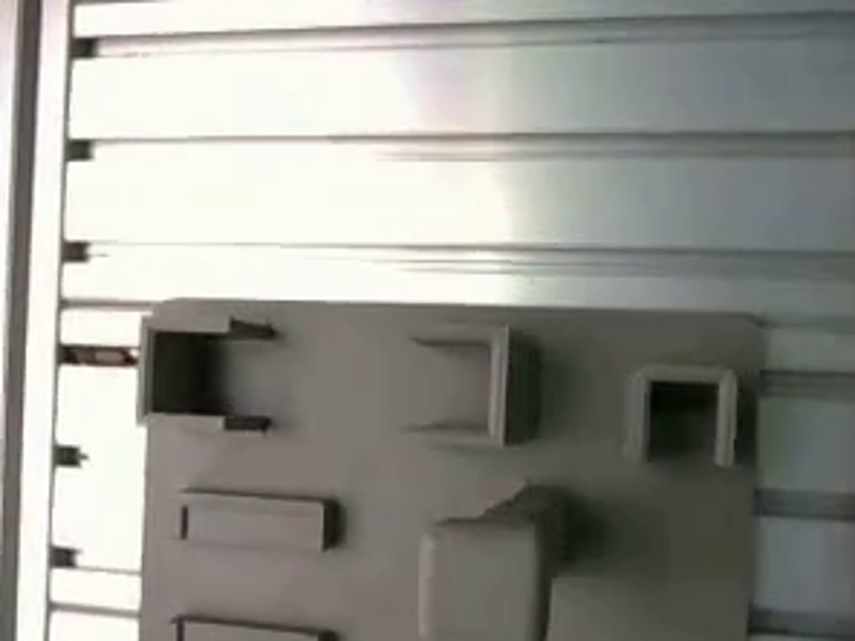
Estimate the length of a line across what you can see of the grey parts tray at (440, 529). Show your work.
Physical span ≈ 21.6 cm
Edges: (143, 589), (749, 605)
Apparent span = √((749 − 143)² + (605 − 589)²) = 606 px
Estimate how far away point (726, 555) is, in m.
0.377
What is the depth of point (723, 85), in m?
0.380
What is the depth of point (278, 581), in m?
0.415
